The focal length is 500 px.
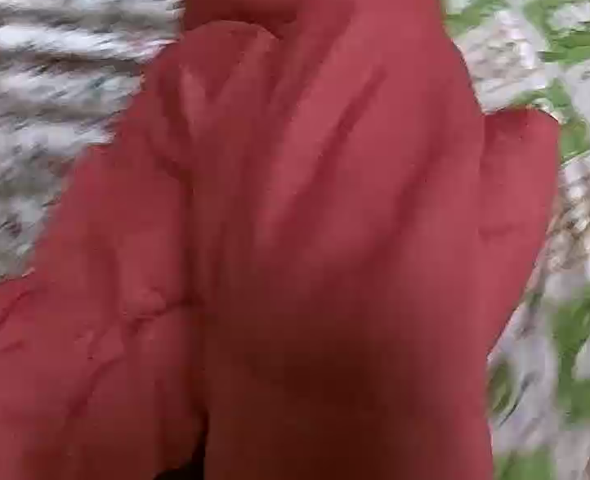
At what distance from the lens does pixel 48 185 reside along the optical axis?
1.527 ft

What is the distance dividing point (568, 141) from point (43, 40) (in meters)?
0.36

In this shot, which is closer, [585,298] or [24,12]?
[585,298]

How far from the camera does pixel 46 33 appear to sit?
0.34m

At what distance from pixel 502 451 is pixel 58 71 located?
1.303 feet

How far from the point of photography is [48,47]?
1.126ft

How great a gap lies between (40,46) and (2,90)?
60 millimetres

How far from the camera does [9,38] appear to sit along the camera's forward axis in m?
0.33

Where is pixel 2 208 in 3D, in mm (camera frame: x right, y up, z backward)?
(-315, 41, -480)

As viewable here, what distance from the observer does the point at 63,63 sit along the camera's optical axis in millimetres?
356

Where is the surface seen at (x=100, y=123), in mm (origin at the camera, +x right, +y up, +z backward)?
(-167, 103, -406)

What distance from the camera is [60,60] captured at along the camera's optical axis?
0.35m

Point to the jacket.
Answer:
(320, 227)

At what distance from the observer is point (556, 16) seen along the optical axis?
7.57 inches

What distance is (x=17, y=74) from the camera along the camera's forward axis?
359 millimetres

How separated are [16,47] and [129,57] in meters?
0.10
